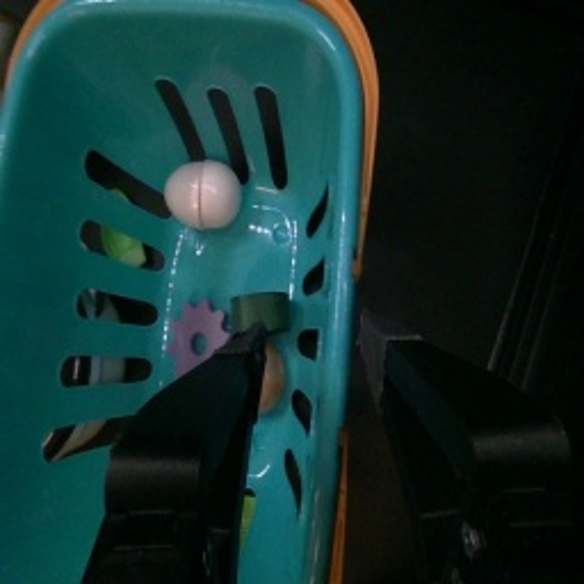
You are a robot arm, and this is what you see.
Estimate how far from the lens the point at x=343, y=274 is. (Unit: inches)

Roughly 5 in.

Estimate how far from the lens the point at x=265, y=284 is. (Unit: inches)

Roughly 10 in.

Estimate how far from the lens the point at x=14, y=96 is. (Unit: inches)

Roughly 7 in.

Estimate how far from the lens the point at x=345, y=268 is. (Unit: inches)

Roughly 5 in.

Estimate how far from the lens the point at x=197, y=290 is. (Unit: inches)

Roughly 11 in.

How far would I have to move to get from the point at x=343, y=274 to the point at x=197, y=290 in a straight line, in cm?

approx 17 cm

